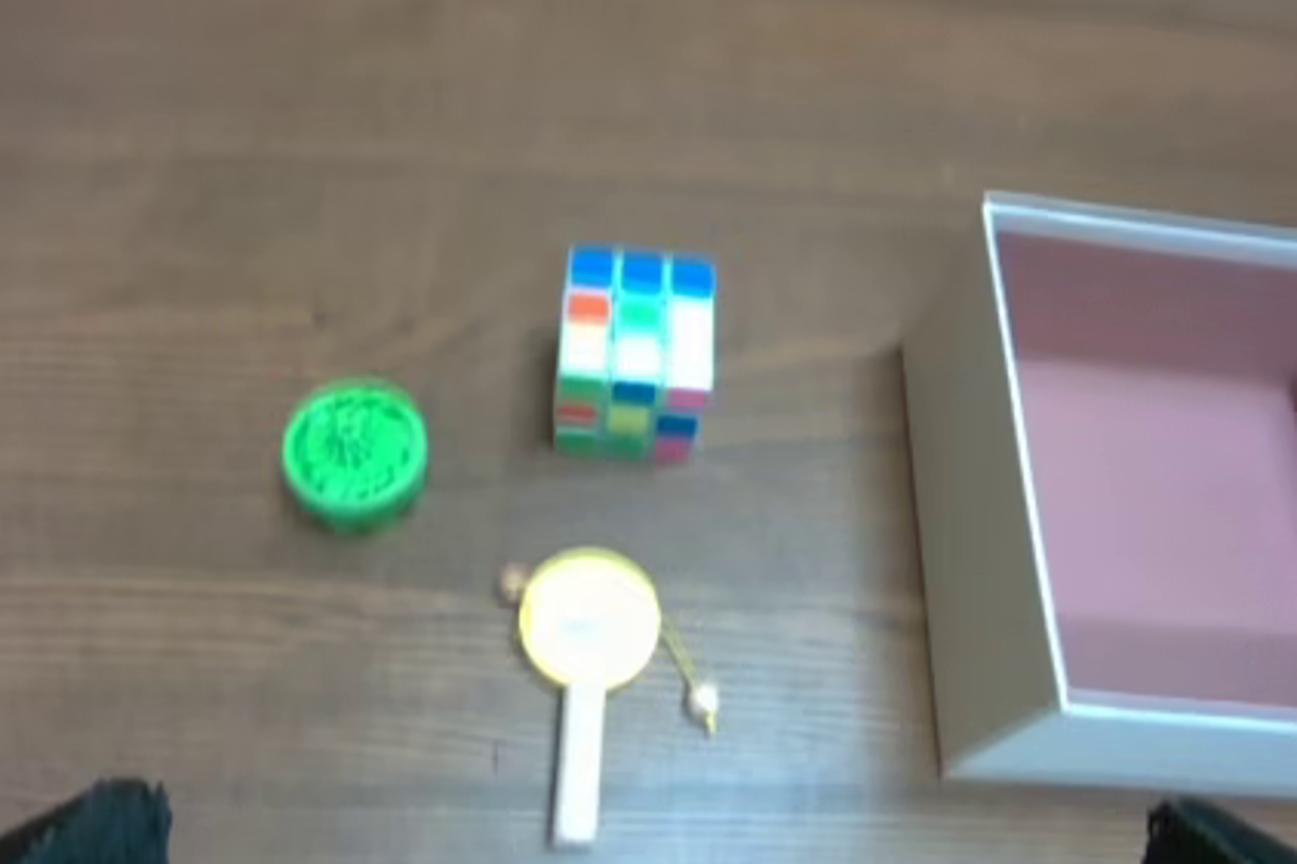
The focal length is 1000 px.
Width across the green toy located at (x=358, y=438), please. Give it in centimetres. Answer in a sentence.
In reality, the green toy located at (x=358, y=438) is 5.1 cm wide.
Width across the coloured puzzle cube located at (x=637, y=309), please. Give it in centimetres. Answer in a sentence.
In reality, the coloured puzzle cube located at (x=637, y=309) is 5.4 cm wide.
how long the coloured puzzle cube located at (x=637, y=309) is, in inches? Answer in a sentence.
Judging from the image, the coloured puzzle cube located at (x=637, y=309) is about 3.2 in long.
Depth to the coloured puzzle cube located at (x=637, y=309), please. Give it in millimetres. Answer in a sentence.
Looking through the camera, the coloured puzzle cube located at (x=637, y=309) is about 368 mm away.
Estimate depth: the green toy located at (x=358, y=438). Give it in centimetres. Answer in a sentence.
The green toy located at (x=358, y=438) appears at a camera distance of 36.6 cm.
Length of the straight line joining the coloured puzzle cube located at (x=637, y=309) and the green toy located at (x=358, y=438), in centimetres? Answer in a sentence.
From the coloured puzzle cube located at (x=637, y=309) to the green toy located at (x=358, y=438) it is 11.3 cm.
